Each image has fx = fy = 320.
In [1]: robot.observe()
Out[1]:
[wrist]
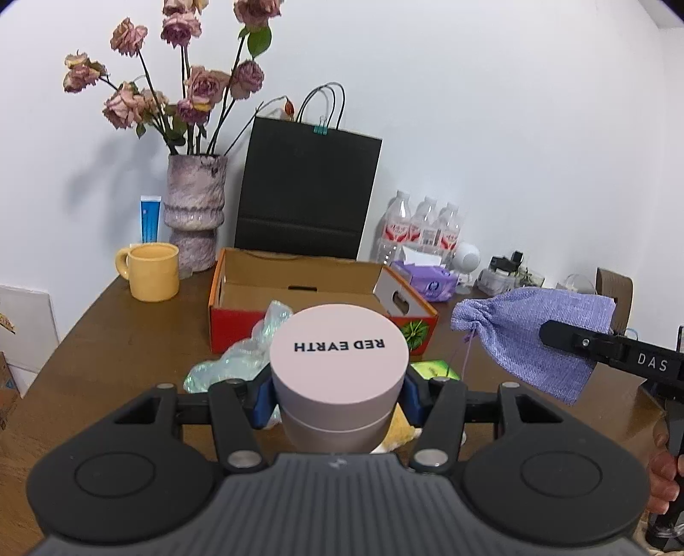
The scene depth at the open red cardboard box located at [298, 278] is 24.5 inches.
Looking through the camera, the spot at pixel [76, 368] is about 11.3 inches away.
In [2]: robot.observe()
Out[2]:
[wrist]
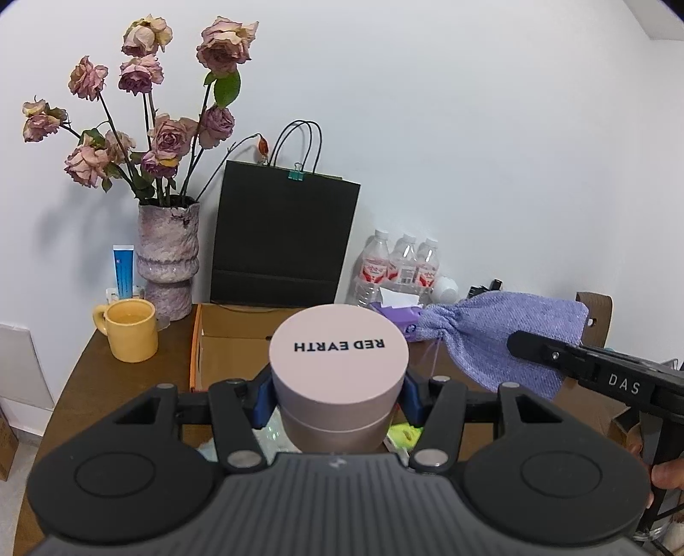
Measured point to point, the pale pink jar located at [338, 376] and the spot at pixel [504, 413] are 2.2 inches apart.
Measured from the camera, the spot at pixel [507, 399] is 3.3 inches away.
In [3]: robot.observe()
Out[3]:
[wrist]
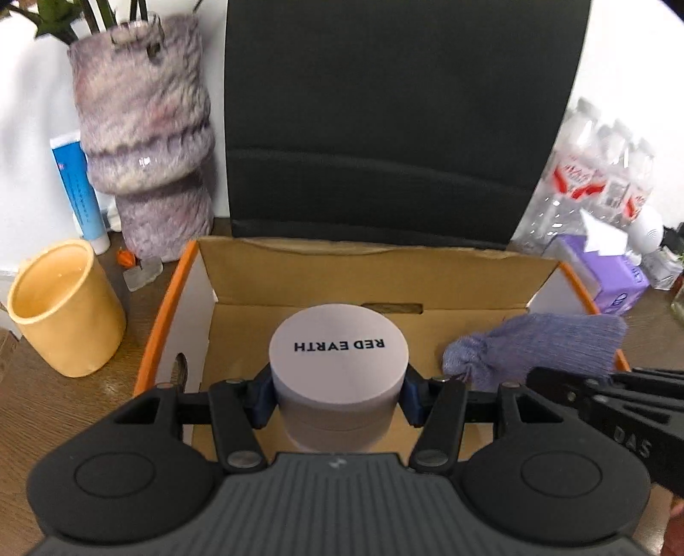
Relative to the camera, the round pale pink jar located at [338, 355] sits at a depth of 4.5 inches.
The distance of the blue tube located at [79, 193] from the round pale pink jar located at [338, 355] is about 13.0 inches.
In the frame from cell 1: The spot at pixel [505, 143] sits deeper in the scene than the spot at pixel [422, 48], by 5.7 inches.
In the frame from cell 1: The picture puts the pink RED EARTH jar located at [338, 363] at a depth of 4.4 inches.
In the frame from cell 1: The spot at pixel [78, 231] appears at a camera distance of 23.8 inches.
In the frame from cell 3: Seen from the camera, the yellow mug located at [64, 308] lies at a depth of 6.3 inches.
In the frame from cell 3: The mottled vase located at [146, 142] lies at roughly 7.8 inches from the camera.
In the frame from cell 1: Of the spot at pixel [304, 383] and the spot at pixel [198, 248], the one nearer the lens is the spot at pixel [304, 383].
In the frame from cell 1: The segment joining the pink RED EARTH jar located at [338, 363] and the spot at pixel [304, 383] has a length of 0.6 inches.
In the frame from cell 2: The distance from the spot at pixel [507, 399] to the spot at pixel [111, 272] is 31.1 inches.
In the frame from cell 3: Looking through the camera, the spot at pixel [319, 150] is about 8.3 inches away.
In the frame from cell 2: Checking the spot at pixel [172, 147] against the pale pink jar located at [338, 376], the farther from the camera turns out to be the spot at pixel [172, 147].
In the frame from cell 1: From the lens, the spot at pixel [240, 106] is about 23.4 inches away.
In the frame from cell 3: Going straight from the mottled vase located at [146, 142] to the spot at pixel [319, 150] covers 5.5 inches.
